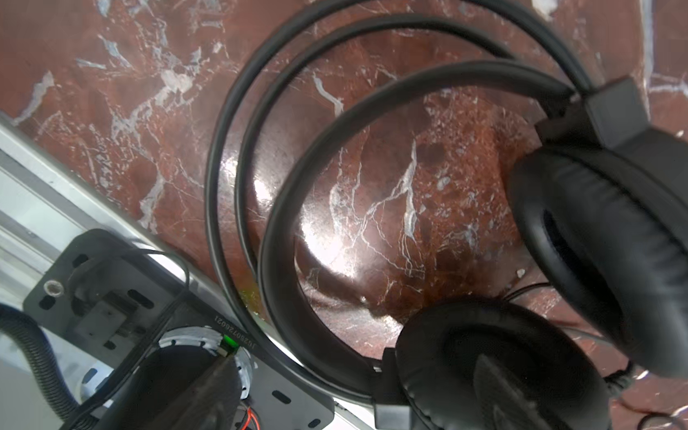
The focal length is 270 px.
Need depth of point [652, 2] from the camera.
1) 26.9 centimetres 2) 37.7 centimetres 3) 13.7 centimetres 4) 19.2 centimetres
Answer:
3) 13.7 centimetres
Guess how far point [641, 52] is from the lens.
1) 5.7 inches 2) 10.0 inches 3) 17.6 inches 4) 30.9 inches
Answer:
1) 5.7 inches
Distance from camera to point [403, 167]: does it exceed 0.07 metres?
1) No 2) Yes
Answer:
2) Yes
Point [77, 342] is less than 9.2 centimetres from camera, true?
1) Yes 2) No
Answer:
2) No
